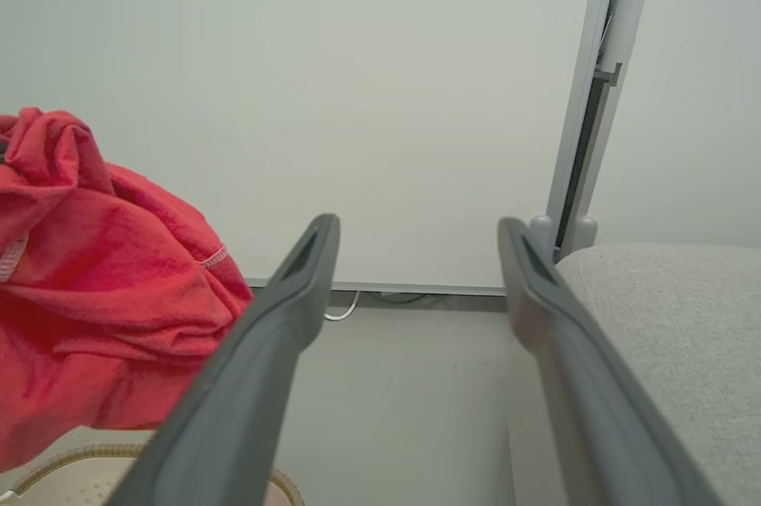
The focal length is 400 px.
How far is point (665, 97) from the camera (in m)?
0.62
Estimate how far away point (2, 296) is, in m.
0.17
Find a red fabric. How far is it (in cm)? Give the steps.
Position in the image: (86, 332)
Endpoints: (75, 117), (75, 426)
Size in the image = 426 - 117 = 309 px
Physical size: about 14.4 cm
Distance from the camera = focal length * physical size / size in the image = 400 * 14.4 / 309 = 18.6 cm
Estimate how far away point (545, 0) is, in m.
0.56
